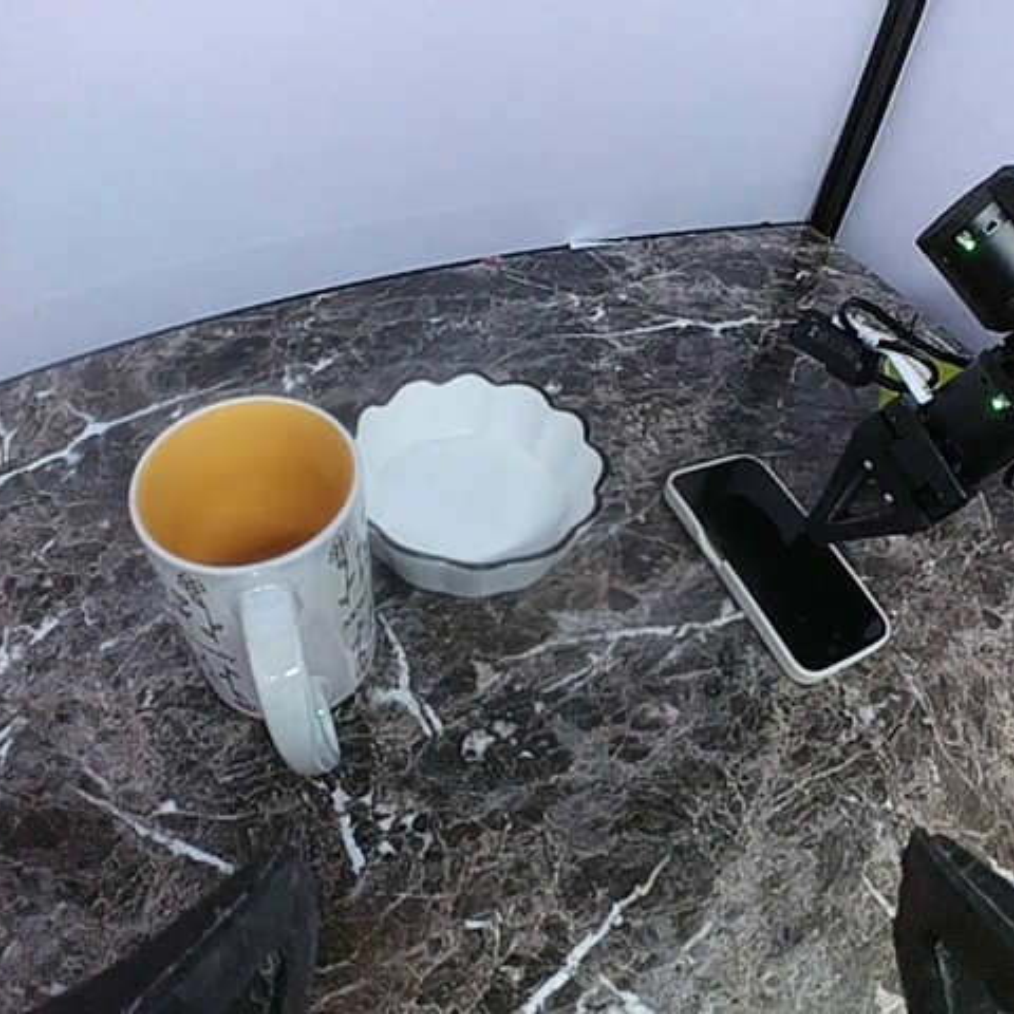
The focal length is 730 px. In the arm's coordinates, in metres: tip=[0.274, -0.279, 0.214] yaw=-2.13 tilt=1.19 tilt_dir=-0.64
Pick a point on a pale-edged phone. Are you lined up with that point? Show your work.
Pale-edged phone: at (812, 611)
Going straight down, the gripper lands at: (503, 1002)
Error right in the image ≈ 0.156 m
Error up in the image ≈ 0.200 m
Image right, in the arm's axes = (cos(yaw), sin(yaw)) = (cos(-2.13), sin(-2.13)) = (-0.531, -0.848)
Image up, in the arm's axes = (-sin(yaw), cos(yaw)) = (0.848, -0.531)
Move = error right · image right + error up · image up = 0.156 · (-0.531, -0.848) + 0.200 · (0.848, -0.531) = (0.087, -0.238) m
Target = tip + move = (0.274, -0.279) + (0.087, -0.238) = (0.361, -0.517) m
Length of the move = √(0.087² + (-0.238)²) = 0.253 m
Lined up (within 0.02 m)? 0.253 ≥ 0.02, so no
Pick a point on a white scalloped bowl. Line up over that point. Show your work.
White scalloped bowl: at (484, 476)
Going straight down, the gripper lands at: (503, 1002)
Error right in the image ≈ -0.029 m
Error up in the image ≈ 0.272 m
Image right, in the arm's axes = (cos(yaw), sin(yaw)) = (cos(-2.13), sin(-2.13)) = (-0.531, -0.848)
Image up, in the arm's axes = (-sin(yaw), cos(yaw)) = (0.848, -0.531)
Move = error right · image right + error up · image up = -0.029 · (-0.531, -0.848) + 0.272 · (0.848, -0.531) = (0.246, -0.120) m
Target = tip + move = (0.274, -0.279) + (0.246, -0.120) = (0.520, -0.399) m
Length of the move = √(0.246² + (-0.120)²) = 0.274 m
Already lined up (within 0.02 m)? 0.274 ≥ 0.02, so no
